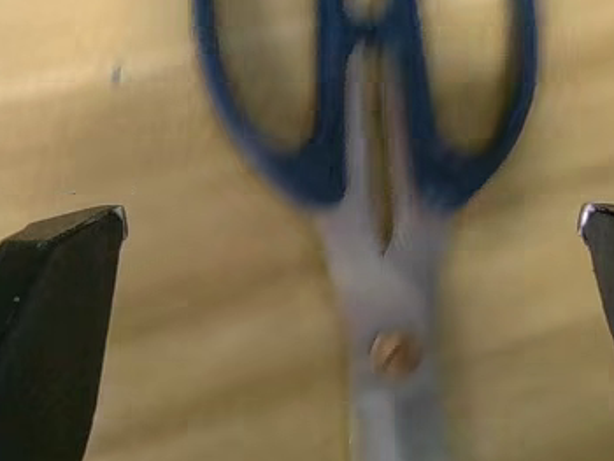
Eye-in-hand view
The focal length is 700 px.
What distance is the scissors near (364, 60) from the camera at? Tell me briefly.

It's roughly 0.159 m from the lens.

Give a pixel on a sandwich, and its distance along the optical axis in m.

I don't see any sandwich in this image.

